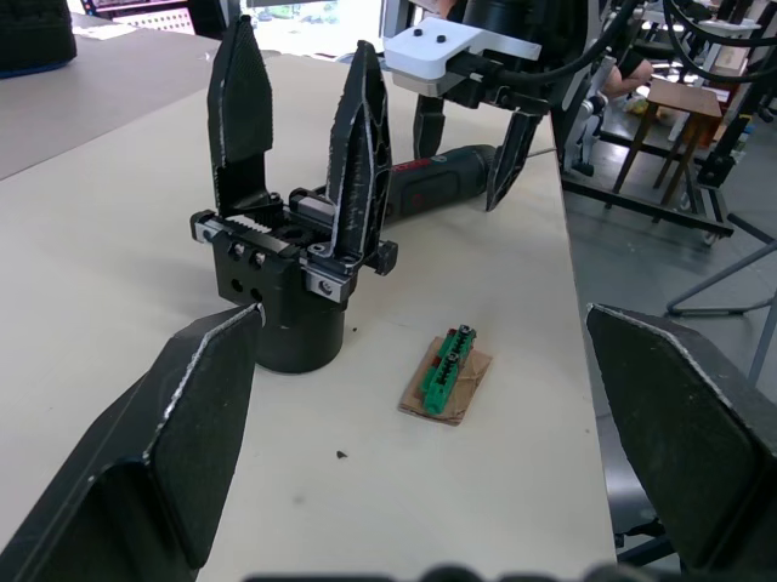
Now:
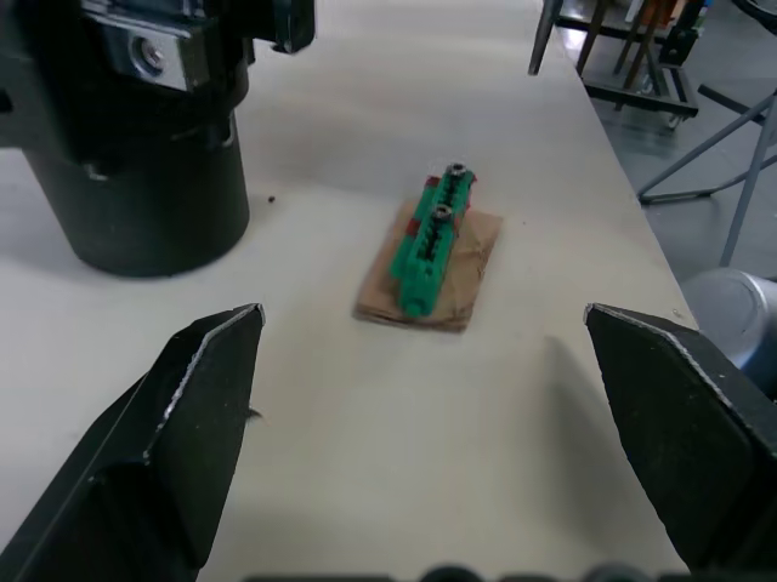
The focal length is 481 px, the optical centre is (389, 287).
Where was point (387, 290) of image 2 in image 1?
[418, 397]
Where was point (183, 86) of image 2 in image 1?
[338, 301]
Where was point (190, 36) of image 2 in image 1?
[345, 283]
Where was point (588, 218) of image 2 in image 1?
[549, 362]
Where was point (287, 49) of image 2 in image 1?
[382, 273]
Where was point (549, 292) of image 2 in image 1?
[512, 408]
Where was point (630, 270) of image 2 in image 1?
[567, 400]
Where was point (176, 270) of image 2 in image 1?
[302, 371]
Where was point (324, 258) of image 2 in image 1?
[383, 372]
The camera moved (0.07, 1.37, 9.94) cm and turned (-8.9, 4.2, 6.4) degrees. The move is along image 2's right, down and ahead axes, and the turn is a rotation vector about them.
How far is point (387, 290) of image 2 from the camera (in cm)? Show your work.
In image 1: (418, 397)
Lens distortion: small
With the camera's turn undone = (418, 397) rotated by (8.9, -4.2, -6.4) degrees = (390, 319)
Shift in y = 319 − 290 = 29 px
Pixels from centre = 319 − 287 = 32 px
Depth = (focal length × move down − pixels from centre × move ahead) ÷ shift = (481 × 1.37 − 32 × 9.94) ÷ 29 = (658.97 − 318.08) ÷ 29 = 340.89 ÷ 29 = 11.8 cm
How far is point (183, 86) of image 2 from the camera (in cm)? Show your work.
In image 1: (338, 301)
Lens distortion: small
With the camera's turn undone = (338, 301) rotated by (8.9, -4.2, -6.4) degrees = (299, 234)
Shift in y = 234 − 86 = 148 px
Pixels from centre = 234 − 287 = -53 px
Depth = (focal length × move down − pixels from centre × move ahead) ÷ shift = (481 × 1.37 − (-53) × 9.94) ÷ 148 = (658.97 − (-526.82)) ÷ 148 = 1185.79 ÷ 148 = 8.0 cm
